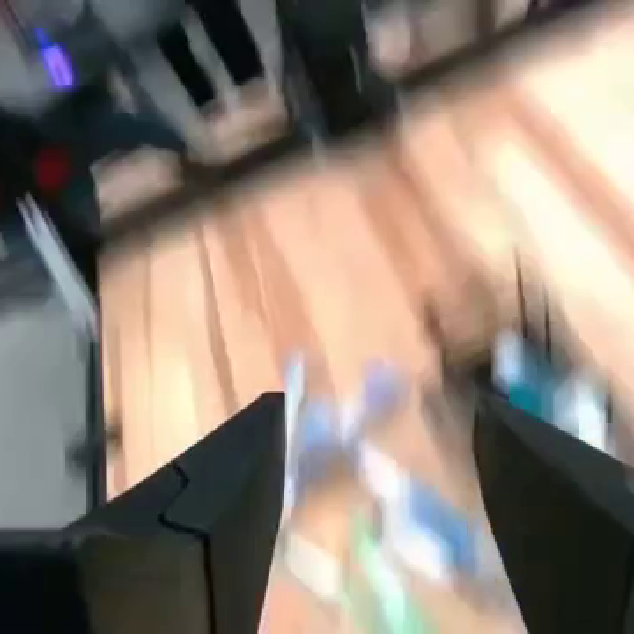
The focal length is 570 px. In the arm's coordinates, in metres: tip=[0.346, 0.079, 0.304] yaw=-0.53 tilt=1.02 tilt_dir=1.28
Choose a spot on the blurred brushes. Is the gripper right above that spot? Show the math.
Blurred brushes: at (368, 467)
Going straight down, the gripper lands at: (525, 630)
Offset right in the image ≈ -0.097 m
Offset up in the image ≈ 0.117 m
Image right, in the arm's axes = (cos(yaw), sin(yaw)) = (cos(-0.53), sin(-0.53)) = (0.863, -0.506)
Image up, in the arm's axes = (-sin(yaw), cos(yaw)) = (0.506, 0.863)
Move = offset right * image right + offset up * image up = -0.097 * (0.863, -0.506) + 0.117 * (0.506, 0.863) = (-0.025, 0.150) m
New position = tip + move = (0.346, 0.079) + (-0.025, 0.150) = (0.321, 0.229) m
Distance to move = sqrt((-0.025)^2 + 0.150^2) = 0.152 m
Lined up (within 0.02 m)? 0.152 >= 0.02, so no
